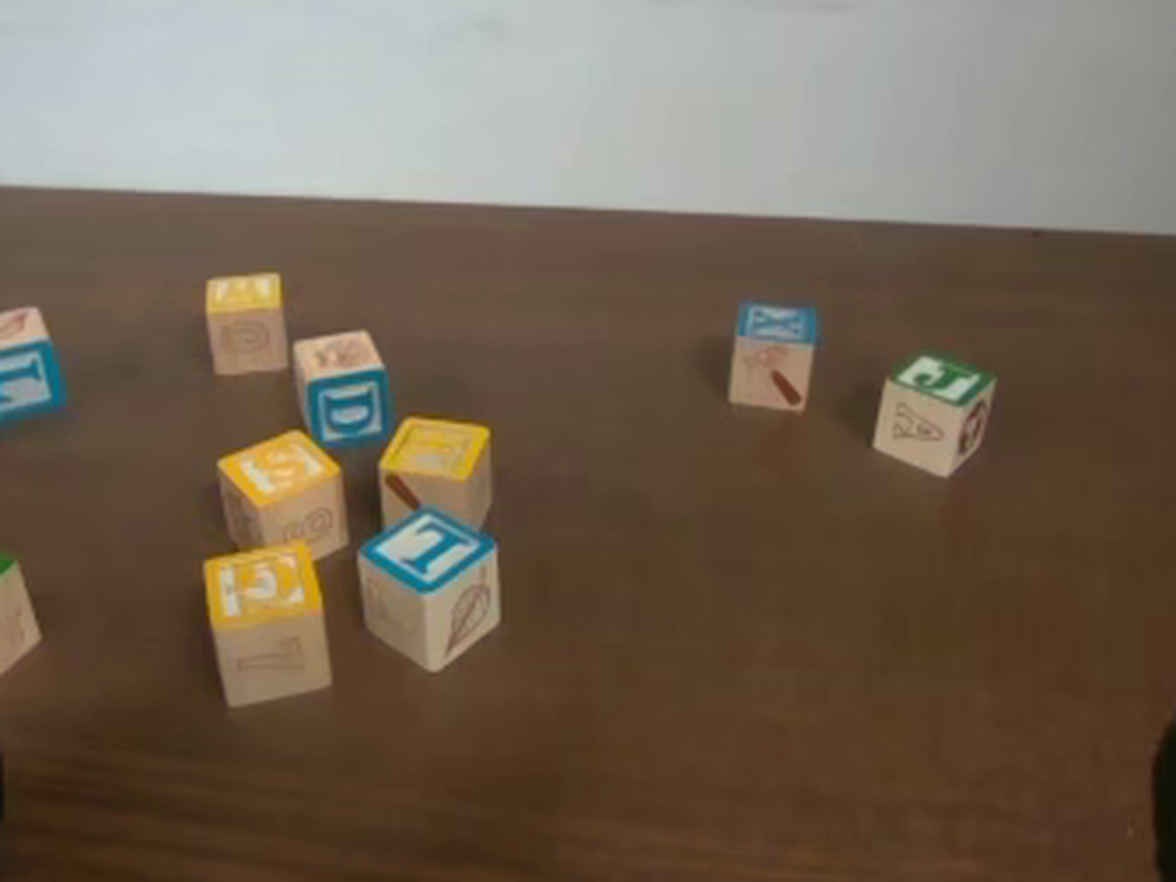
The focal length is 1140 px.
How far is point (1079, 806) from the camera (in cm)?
29.2
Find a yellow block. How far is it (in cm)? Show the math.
Location: (260, 582)
Edges: (209, 594), (313, 577)
Size in pixels = √((313 - 209)² + (594 - 577)²) = 105 px
Real size ≈ 2.9 cm
Depth = focal length × real size / size in pixels = 1140 × 2.9 / 105 = 31.5 cm
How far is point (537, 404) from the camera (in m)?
0.459
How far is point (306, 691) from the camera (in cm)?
32.6
